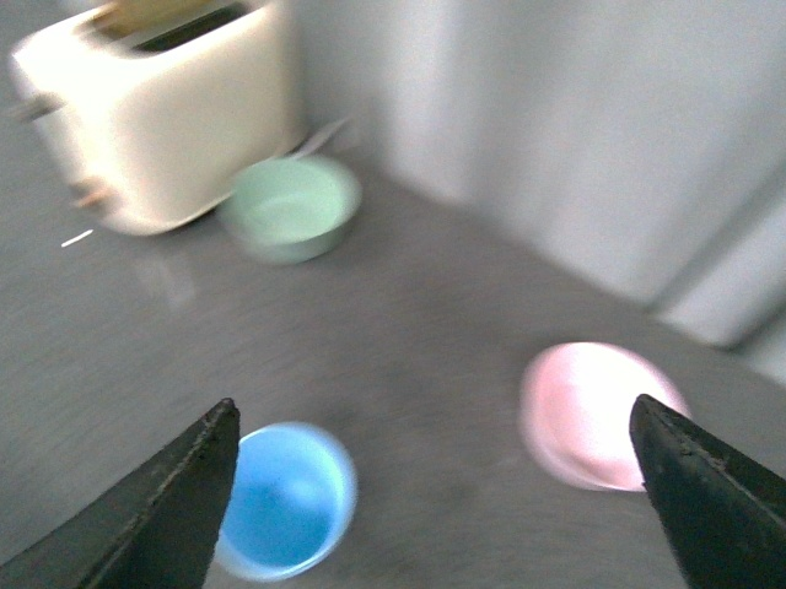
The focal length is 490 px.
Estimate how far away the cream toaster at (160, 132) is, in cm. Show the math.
Actual size ≈ 17.7 cm
Opposite edges: (153, 36), (168, 228)
Size in pixels = √((168 - 153)² + (228 - 36)²) = 193 px
Distance = focal length · actual size / size in pixels = 490 · 17.7 / 193 = 44.9 cm
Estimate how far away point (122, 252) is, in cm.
48.4
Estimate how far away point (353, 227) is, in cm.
55.1
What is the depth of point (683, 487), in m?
0.084
